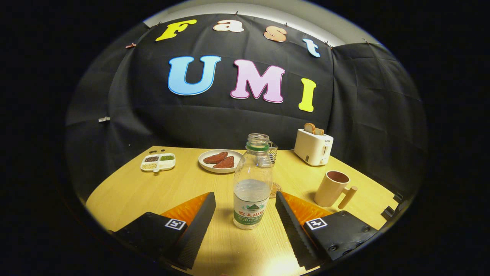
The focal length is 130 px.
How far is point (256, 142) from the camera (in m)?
0.17
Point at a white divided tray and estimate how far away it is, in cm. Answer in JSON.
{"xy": [157, 165], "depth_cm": 41.0}
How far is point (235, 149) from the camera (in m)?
0.82
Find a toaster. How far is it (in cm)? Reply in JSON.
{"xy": [314, 145], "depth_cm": 57.1}
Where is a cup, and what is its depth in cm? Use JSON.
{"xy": [339, 178], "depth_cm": 30.7}
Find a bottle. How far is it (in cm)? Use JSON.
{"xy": [252, 179], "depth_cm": 16.9}
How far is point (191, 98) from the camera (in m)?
0.66
